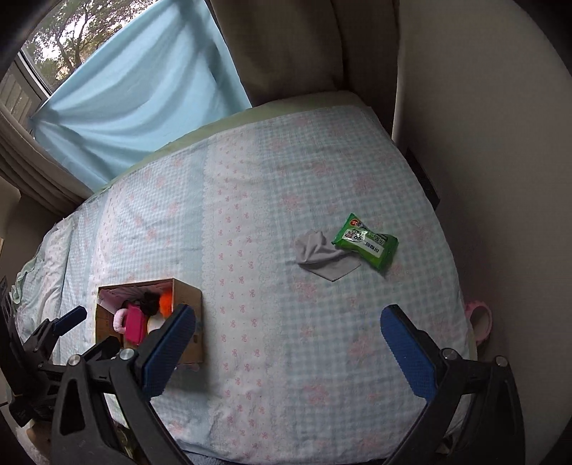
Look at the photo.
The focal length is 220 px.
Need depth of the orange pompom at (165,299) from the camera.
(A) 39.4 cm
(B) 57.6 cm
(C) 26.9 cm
(A) 39.4 cm
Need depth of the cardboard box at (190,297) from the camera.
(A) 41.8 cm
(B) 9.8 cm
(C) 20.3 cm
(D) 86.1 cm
(A) 41.8 cm
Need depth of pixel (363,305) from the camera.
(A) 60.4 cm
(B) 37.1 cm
(B) 37.1 cm
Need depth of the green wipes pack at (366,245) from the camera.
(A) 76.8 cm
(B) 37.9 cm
(B) 37.9 cm
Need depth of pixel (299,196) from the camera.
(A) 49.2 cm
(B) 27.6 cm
(A) 49.2 cm
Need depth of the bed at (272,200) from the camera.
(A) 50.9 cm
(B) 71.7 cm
(A) 50.9 cm
